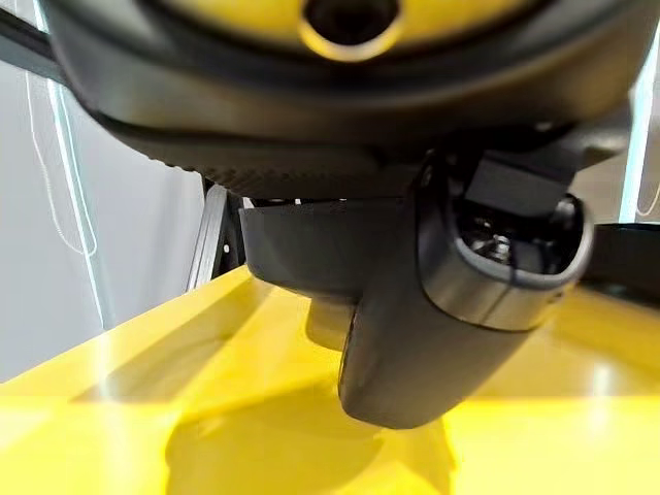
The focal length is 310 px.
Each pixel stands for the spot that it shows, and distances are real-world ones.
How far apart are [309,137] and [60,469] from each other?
0.13m

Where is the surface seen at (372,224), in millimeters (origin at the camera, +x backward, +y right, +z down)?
(-75, 7, -9)

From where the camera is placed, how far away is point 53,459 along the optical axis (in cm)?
10.0

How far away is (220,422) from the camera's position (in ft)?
0.38

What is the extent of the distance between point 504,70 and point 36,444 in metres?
0.17

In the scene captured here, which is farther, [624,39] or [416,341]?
[416,341]

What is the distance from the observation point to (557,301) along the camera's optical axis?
57 mm

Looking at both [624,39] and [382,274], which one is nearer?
[624,39]

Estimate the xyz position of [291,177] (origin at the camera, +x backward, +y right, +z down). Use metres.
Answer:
(-0.068, -0.012, -0.018)

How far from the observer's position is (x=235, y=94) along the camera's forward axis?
0.05 m

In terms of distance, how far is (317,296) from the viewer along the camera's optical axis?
0.09 metres

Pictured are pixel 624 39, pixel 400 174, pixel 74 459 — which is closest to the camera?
pixel 624 39

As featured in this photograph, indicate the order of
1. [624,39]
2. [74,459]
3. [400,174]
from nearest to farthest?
[624,39] < [400,174] < [74,459]

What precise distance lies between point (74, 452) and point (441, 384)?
0.399 ft

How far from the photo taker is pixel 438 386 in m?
0.08

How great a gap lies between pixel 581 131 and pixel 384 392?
0.237 ft

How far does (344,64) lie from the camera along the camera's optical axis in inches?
1.78

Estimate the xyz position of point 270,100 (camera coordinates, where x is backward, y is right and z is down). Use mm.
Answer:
(-48, -11, -25)

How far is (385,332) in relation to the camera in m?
0.07

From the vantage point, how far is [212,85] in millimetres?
48

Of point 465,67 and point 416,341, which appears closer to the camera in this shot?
point 465,67
